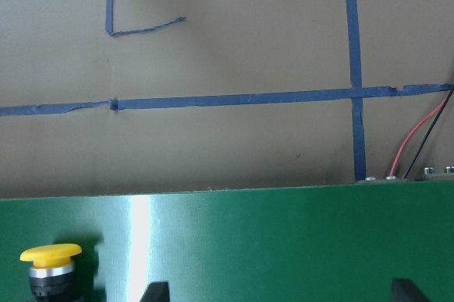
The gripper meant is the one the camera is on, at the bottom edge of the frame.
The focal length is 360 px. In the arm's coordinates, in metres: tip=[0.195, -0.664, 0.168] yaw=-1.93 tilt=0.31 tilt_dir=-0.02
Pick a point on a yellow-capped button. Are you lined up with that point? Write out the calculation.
Yellow-capped button: at (56, 255)
Going straight down, the gripper lands at: (283, 264)
Error right in the image: about -0.165 m
Error up in the image: about 0.009 m
Image right, in the arm's axes = (cos(yaw), sin(yaw)) = (cos(-1.93), sin(-1.93)) = (-0.352, -0.936)
Image up, in the arm's axes = (-sin(yaw), cos(yaw)) = (0.936, -0.352)
Move = error right * image right + error up * image up = -0.165 * (-0.352, -0.936) + 0.009 * (0.936, -0.352) = (0.067, 0.151) m
Target = tip + move = (0.195, -0.664) + (0.067, 0.151) = (0.262, -0.513) m
Distance to move = sqrt(0.067^2 + 0.151^2) = 0.165 m
Lined up (within 0.02 m)? 0.165 >= 0.02, so no
